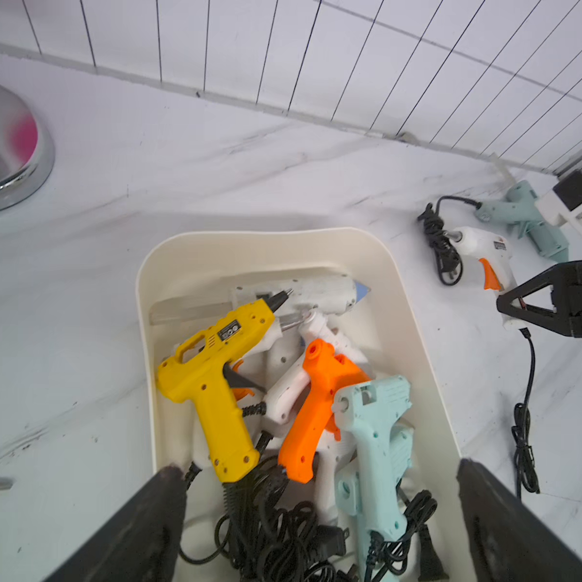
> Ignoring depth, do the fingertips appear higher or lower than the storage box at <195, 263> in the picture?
lower
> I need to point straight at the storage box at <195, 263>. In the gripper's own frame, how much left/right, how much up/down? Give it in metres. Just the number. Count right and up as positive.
-0.12, -0.04
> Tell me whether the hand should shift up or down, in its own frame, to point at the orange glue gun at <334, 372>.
down
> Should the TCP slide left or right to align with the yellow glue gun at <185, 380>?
left
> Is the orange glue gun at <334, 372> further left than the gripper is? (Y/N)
N
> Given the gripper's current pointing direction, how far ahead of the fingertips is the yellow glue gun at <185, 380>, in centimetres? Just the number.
14
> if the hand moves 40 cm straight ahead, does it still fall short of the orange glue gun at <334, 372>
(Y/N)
N
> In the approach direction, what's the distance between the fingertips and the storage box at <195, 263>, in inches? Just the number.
10
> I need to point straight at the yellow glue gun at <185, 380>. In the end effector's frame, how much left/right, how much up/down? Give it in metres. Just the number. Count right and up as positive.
-0.10, -0.09
